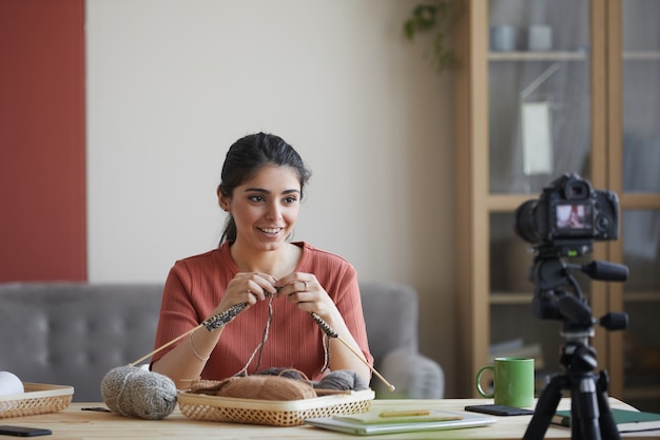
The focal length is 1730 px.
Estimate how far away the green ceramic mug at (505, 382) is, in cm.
359.4
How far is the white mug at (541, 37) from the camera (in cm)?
556.2
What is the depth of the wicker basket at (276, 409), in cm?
335.2
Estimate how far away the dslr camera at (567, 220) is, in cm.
313.5
